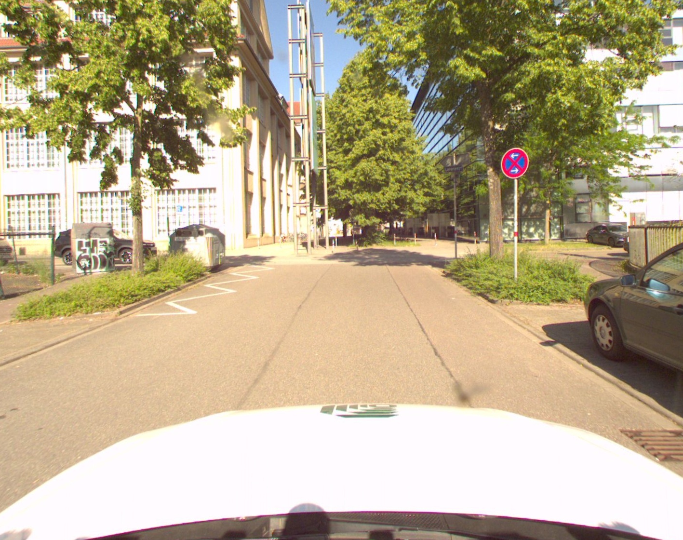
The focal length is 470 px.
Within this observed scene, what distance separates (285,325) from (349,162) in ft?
88.0

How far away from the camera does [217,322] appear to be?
8071 millimetres

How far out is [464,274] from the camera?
12.0 metres

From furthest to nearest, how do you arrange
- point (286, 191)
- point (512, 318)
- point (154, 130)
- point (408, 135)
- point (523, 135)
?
1. point (286, 191)
2. point (408, 135)
3. point (154, 130)
4. point (523, 135)
5. point (512, 318)

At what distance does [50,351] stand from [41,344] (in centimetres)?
50

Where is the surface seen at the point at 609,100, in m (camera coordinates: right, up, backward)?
(5.24, 3.27, -8.73)

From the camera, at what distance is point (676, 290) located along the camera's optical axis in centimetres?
402

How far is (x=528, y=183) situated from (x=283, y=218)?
36409 millimetres

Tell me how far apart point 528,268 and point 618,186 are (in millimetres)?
23152

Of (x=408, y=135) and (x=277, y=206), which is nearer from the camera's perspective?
(x=408, y=135)

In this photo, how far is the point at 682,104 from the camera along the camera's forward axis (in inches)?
1327

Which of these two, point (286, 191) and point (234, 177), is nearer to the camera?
point (234, 177)

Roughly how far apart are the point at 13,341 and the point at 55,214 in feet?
112

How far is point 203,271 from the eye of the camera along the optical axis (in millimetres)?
14652

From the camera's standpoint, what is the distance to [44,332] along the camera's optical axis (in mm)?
7896

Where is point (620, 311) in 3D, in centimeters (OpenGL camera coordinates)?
(290, -41, -484)

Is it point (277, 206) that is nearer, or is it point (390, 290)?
point (390, 290)

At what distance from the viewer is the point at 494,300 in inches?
359

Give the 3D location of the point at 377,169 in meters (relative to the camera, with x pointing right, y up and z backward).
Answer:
(2.47, 6.78, -31.17)

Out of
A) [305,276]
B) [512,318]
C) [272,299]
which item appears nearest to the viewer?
[512,318]

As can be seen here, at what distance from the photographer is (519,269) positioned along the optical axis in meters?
10.4

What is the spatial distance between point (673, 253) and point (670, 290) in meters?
0.40

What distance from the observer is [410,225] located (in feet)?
245
